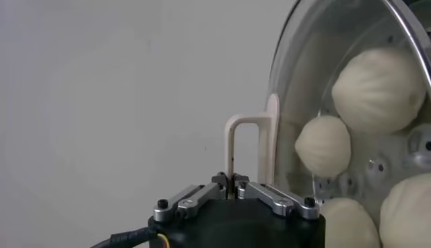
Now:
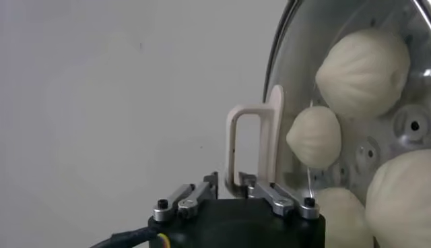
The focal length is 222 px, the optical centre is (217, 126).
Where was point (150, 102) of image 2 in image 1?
[155, 102]
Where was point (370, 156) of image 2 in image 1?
[381, 170]
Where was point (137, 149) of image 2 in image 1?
[140, 148]
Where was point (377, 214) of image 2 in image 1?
[392, 232]
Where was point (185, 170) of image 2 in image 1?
[187, 170]
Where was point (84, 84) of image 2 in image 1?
[89, 81]
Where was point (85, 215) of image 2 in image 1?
[86, 211]
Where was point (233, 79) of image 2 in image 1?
[239, 81]
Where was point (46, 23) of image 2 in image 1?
[52, 18]
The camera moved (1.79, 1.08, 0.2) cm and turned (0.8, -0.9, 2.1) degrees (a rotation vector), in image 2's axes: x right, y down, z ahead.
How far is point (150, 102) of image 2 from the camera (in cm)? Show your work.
Same point in image 1: (155, 102)
Lens distortion: small
Without the rotation = (155, 102) rotated by (-0.8, 0.9, -2.1) degrees = (158, 107)
Parallax in x = 158 - 150 = 8 px, too small to triangulate
Depth by eye: about 50.4 cm
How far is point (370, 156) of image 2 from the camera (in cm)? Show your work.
Same point in image 1: (381, 170)
Lens distortion: small
Without the rotation = (381, 170) rotated by (-0.8, 0.9, -2.1) degrees = (388, 168)
Parallax in x = 388 - 370 = 18 px
Pixels from centre = 388 - 217 = 171 px
Depth = (focal length * move right - pixels from centre * move ahead) / parallax = (222 * 1.79 - 171 * 0.2) / 18 = (397.38 - 34.2) / 18 = 363.18 / 18 = 20.2 cm
